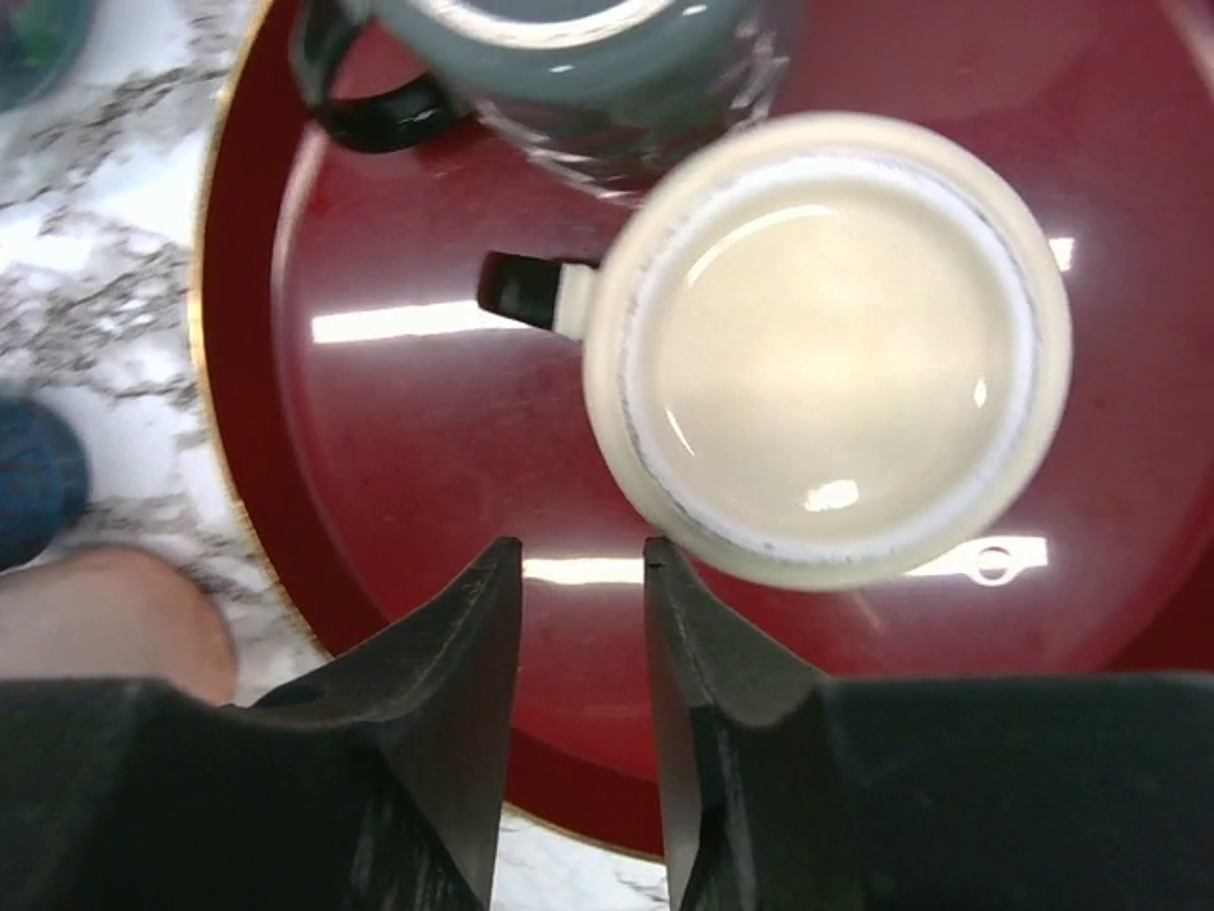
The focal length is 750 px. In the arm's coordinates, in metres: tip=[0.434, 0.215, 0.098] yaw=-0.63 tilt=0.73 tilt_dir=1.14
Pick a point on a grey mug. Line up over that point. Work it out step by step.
Grey mug: pixel (609, 90)
Spot straight below the gripper: (636, 483)
Gap right in the image ≈ 0.008 m, after correcting for the viewing angle (in raw pixels, the point is left of the landing spot)
Gap up in the image ≈ 0.085 m
Image right, in the arm's axes = (cos(yaw), sin(yaw)) = (cos(-0.63), sin(-0.63)) = (0.808, -0.589)
Image up, in the arm's axes = (-sin(yaw), cos(yaw)) = (0.589, 0.808)
Move = gap right × image right + gap up × image up = 0.008 × (0.808, -0.589) + 0.085 × (0.589, 0.808) = (0.057, 0.064) m
Goal = tip + move = (0.434, 0.215) + (0.057, 0.064) = (0.491, 0.279) m
Length of the move = √(0.057² + 0.064²) = 0.086 m
Lined up before the move (within 0.02 m)? 0.086 ≥ 0.02, so no
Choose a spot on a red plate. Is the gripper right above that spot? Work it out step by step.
Red plate: pixel (403, 431)
Spot straight below the gripper: (636, 483)
Gap right in the image ≈ -0.072 m
Gap up in the image ≈ 0.016 m
Image right, in the arm's axes = (cos(yaw), sin(yaw)) = (cos(-0.63), sin(-0.63)) = (0.808, -0.589)
Image up, in the arm's axes = (-sin(yaw), cos(yaw)) = (0.589, 0.808)
Move = gap right × image right + gap up × image up = -0.072 × (0.808, -0.589) + 0.016 × (0.589, 0.808) = (-0.049, 0.055) m
Goal = tip + move = (0.434, 0.215) + (-0.049, 0.055) = (0.385, 0.270) m
Length of the move = √((-0.049)² + 0.055²) = 0.074 m
Lined up (within 0.02 m)? 0.074 ≥ 0.02, so no
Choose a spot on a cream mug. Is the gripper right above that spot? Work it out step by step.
Cream mug: pixel (824, 323)
Spot straight below the gripper: (636, 483)
Gap right in the image ≈ 0.046 m
Gap up in the image ≈ 0.045 m
Image right, in the arm's axes = (cos(yaw), sin(yaw)) = (cos(-0.63), sin(-0.63)) = (0.808, -0.589)
Image up, in the arm's axes = (-sin(yaw), cos(yaw)) = (0.589, 0.808)
Move = gap right × image right + gap up × image up = 0.046 × (0.808, -0.589) + 0.045 × (0.589, 0.808) = (0.064, 0.009) m
Goal = tip + move = (0.434, 0.215) + (0.064, 0.009) = (0.498, 0.224) m
Length of the move = √(0.064² + 0.009²) = 0.065 m
Lined up (within 0.02 m)? 0.065 ≥ 0.02, so no
